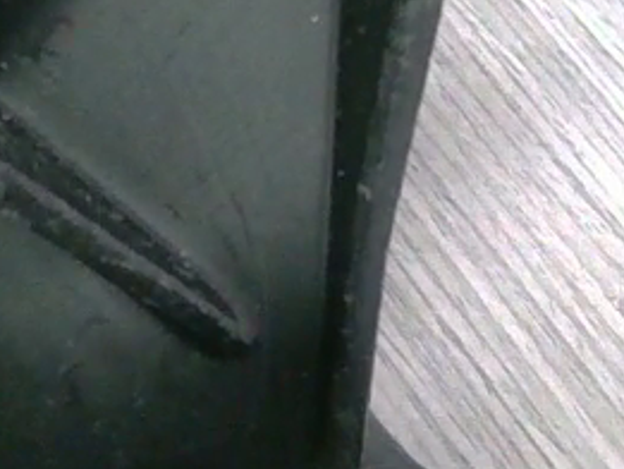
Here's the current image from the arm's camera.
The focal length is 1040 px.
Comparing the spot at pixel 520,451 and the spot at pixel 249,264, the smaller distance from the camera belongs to the spot at pixel 249,264.
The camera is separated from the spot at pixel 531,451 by 15.4 centimetres.
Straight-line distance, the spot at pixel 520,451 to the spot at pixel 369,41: 10.0 centimetres.
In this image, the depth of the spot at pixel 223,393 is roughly 7.6 centimetres.
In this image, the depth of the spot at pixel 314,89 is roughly 6.9 centimetres.
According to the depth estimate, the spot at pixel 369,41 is 6.7 centimetres from the camera.
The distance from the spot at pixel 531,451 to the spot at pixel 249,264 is 9.4 centimetres.
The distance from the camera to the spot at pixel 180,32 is 6.3 centimetres.
